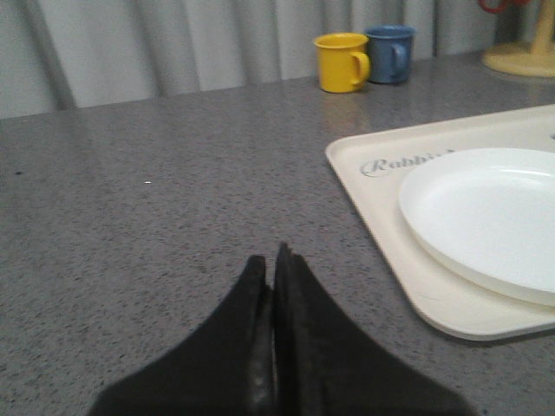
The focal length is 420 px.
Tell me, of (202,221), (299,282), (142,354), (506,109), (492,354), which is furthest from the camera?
(506,109)

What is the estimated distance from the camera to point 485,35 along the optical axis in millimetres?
714

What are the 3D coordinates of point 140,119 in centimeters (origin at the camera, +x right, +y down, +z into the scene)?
(-19.9, -10.0, 61.5)

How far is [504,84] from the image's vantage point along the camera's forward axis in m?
0.590

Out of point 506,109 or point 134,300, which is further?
point 506,109

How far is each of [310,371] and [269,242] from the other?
10.81 inches

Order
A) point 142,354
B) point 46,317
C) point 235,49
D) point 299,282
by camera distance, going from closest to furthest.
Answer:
point 299,282, point 142,354, point 46,317, point 235,49

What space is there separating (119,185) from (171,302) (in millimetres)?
199

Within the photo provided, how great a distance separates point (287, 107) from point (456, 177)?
283 mm

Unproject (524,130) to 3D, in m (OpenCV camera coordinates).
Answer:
(0.264, -0.063, 0.460)

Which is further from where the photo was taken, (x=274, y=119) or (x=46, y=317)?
(x=274, y=119)

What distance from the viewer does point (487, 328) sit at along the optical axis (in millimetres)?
250

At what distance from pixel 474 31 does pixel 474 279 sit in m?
0.574

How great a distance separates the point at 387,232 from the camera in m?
0.334

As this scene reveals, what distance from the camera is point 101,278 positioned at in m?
0.324

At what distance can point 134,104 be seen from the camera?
2.216ft

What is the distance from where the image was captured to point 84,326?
0.284m

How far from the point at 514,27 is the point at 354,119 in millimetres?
396

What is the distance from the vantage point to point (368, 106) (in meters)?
0.571

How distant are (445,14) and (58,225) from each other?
25.14 inches

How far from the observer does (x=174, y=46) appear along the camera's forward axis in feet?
2.158

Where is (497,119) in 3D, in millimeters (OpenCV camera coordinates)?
(243, -77, 475)

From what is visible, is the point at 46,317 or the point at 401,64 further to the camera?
the point at 401,64
